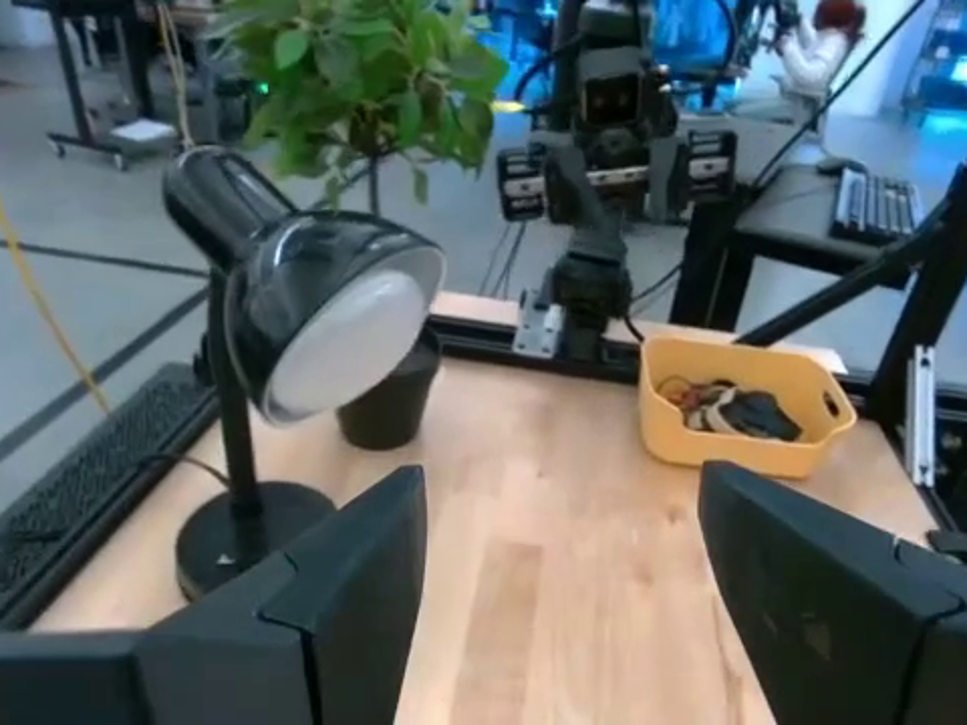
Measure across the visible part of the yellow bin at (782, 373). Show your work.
Real size ≈ 21.1 cm
Edge pixels: (639, 395), (855, 424)
Size in the image = sqrt((855 - 639)^2 + (424 - 395)^2) = 218 px
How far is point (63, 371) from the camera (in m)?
2.165
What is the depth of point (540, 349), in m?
0.813
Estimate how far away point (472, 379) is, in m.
0.779
